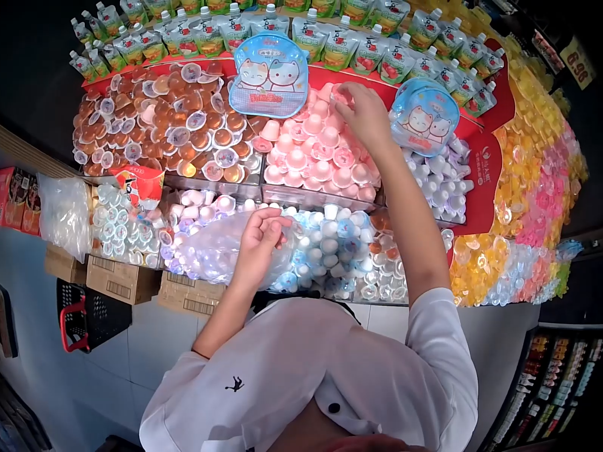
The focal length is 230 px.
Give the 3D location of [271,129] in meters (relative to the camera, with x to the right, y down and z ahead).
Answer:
(-0.061, -0.208, 0.468)

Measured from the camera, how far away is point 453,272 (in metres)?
0.643

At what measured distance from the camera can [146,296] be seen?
0.889 metres

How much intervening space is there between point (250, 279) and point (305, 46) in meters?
0.468

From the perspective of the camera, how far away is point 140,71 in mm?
368

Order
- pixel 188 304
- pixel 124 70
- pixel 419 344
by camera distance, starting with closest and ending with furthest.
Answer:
pixel 419 344 < pixel 124 70 < pixel 188 304

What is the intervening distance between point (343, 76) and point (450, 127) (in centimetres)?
27.5

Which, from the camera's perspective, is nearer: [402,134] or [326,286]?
[402,134]

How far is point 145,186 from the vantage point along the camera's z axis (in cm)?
44.6

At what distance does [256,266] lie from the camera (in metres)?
0.355

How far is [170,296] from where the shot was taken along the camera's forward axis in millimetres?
948

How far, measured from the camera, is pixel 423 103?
38.9 centimetres

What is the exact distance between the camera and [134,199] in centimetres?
46.1

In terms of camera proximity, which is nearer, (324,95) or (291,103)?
(291,103)

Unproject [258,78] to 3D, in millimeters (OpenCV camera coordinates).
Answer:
(-75, -281, 371)

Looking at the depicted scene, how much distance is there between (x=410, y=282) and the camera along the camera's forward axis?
36.6 cm

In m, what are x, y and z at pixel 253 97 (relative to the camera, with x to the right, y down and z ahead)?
(-0.087, -0.251, 0.394)

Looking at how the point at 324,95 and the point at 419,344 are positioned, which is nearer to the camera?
the point at 419,344

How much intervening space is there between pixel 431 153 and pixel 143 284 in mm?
1185

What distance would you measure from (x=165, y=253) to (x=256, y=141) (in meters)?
0.428

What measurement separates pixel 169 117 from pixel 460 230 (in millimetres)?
849

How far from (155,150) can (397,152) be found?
0.527 meters

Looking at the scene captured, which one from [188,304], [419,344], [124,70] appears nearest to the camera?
[419,344]
